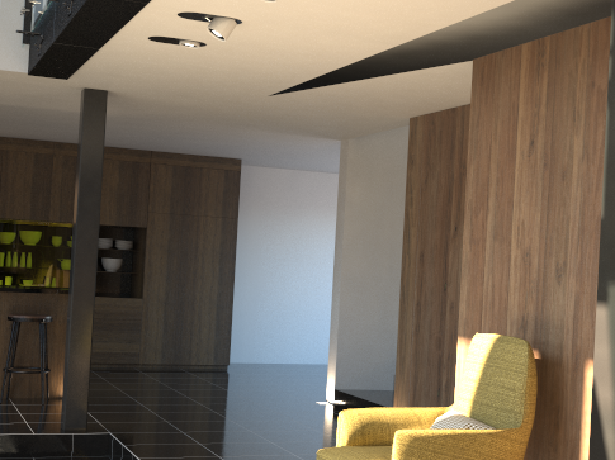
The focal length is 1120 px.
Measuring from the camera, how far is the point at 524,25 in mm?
7127

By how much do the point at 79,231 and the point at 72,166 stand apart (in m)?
4.99

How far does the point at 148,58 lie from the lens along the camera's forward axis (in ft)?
24.7

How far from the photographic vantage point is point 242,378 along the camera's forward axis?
1352 cm

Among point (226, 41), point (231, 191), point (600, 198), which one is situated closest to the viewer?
point (600, 198)

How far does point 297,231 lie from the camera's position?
15749mm

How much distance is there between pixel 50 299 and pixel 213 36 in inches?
214

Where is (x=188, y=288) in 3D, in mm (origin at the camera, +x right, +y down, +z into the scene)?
(-1478, 733, 14343)

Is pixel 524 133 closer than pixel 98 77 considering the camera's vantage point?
Yes

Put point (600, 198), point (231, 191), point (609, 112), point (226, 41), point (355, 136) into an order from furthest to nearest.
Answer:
point (231, 191)
point (355, 136)
point (226, 41)
point (600, 198)
point (609, 112)

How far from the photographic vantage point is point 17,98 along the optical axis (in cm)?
1003

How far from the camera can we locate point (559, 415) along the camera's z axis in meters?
5.54

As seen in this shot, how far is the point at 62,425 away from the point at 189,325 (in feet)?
17.4

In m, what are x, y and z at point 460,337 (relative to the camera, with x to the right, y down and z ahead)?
(0.91, 0.64, 6.62)

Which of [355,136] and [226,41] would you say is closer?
[226,41]

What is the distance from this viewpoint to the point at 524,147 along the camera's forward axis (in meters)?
6.05

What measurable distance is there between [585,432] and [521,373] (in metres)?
0.42

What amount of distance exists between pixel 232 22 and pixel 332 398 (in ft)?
19.8

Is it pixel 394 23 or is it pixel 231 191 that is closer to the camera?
pixel 394 23

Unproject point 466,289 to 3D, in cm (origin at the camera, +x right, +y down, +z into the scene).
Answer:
(94, 35, 660)

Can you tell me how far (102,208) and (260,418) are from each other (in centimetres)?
481

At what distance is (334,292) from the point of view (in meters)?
11.6

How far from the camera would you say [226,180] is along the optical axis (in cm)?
1451
